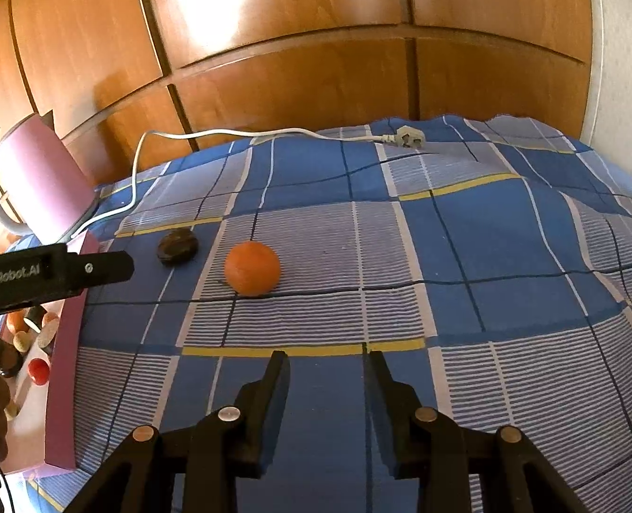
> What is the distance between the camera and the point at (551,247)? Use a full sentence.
The point at (551,247) sits 19.3 centimetres from the camera.
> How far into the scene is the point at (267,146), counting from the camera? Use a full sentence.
The point at (267,146) lies at roughly 37.6 centimetres from the camera.
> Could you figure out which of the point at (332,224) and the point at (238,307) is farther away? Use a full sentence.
Between the point at (332,224) and the point at (238,307), the greater distance from the camera belongs to the point at (332,224).
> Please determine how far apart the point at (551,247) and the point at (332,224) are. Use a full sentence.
The distance of the point at (551,247) from the point at (332,224) is about 20.2 centimetres.
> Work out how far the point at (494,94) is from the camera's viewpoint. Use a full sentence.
The photo places the point at (494,94) at a depth of 37.3 centimetres.
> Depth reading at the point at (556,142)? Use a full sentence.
The point at (556,142) is at a depth of 32.5 centimetres.
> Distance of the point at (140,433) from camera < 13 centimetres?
Yes
